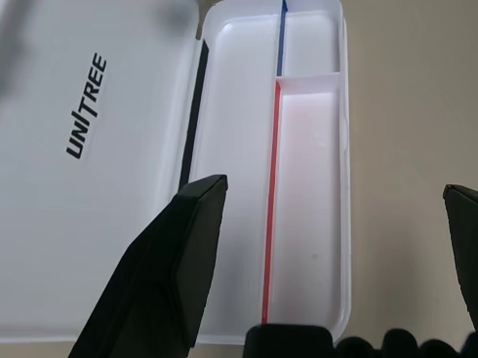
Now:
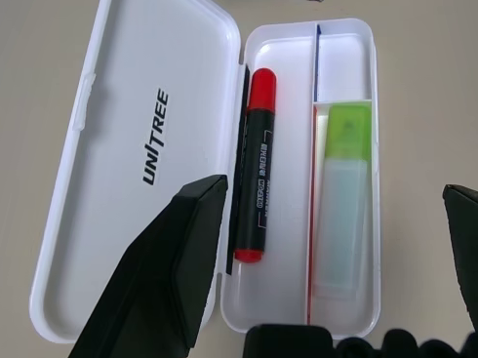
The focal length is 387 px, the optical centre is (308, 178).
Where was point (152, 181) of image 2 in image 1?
[79, 155]
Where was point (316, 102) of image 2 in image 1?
[280, 77]
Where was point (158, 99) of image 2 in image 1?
[93, 63]
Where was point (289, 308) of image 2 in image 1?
[242, 308]
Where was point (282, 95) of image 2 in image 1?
[243, 73]
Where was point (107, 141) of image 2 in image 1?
[20, 100]
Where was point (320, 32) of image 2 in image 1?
[286, 8]
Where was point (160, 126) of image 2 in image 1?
[94, 93]
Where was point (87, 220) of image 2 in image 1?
out of view
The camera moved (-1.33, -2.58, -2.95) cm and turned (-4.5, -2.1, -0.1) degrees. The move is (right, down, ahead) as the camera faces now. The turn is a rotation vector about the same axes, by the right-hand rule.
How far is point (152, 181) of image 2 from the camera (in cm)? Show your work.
Match in image 1: (79, 155)
Lens distortion: small
Corrected for the turn = (79, 155) rotated by (4.5, 2.1, 0.1) degrees = (96, 125)
Shift in x = 96 − 152 = -56 px
Pixels from centre = 96 − 308 = -212 px
Depth = (focal length × move right − pixels from centre × move ahead) / shift = (387 × (-1.33) − (-212) × (-2.95)) / (-56) = (-514.71 − 625.4) / (-56) = -1140.11 / (-56) = 20.4 cm
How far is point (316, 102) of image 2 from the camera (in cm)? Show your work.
Match in image 1: (280, 77)
Lens distortion: small
Corrected for the turn = (280, 77) rotated by (4.5, 2.1, 0.1) degrees = (294, 44)
Shift in y = 44 − 102 = -58 px
Pixels from centre = 44 − 178 = -134 px
Depth = (focal length × move down − pixels from centre × move ahead) / shift = (387 × (-2.58) − (-134) × (-2.95)) / (-58) = (-998.46 − 395.3) / (-58) = -1393.76 / (-58) = 24.0 cm
